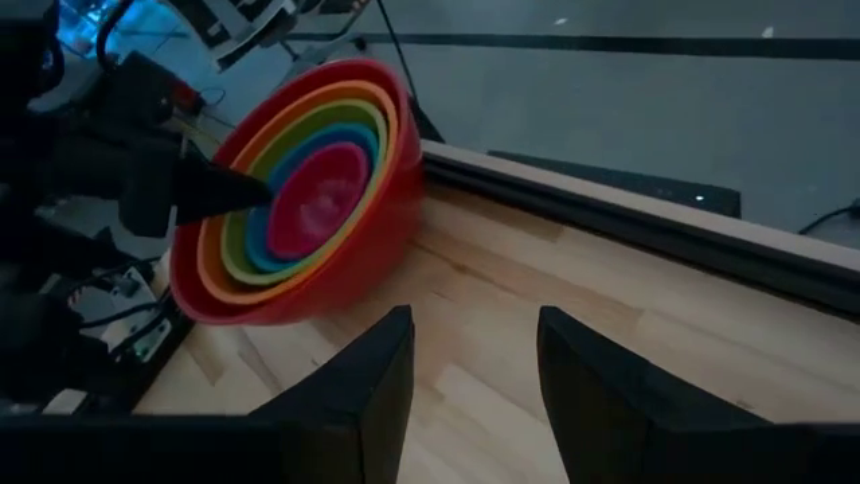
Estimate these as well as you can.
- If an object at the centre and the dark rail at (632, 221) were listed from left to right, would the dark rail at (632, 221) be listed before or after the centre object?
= after
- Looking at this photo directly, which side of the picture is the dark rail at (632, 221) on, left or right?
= right
